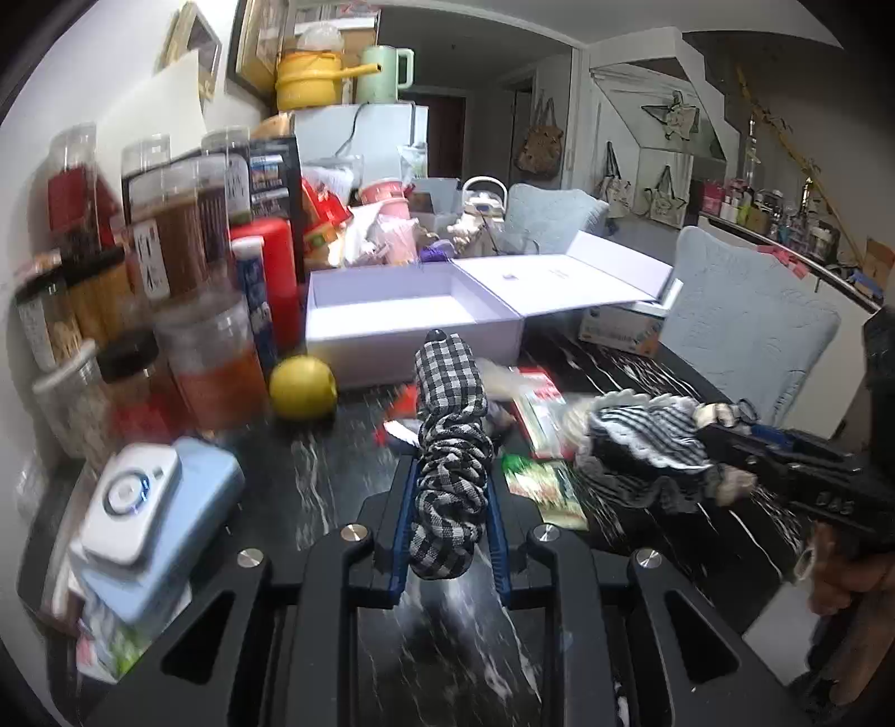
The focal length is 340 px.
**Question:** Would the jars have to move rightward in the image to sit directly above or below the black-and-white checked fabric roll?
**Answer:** yes

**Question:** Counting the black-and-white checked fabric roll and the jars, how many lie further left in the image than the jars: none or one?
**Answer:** none

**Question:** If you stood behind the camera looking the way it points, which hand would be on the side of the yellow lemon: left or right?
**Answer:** left

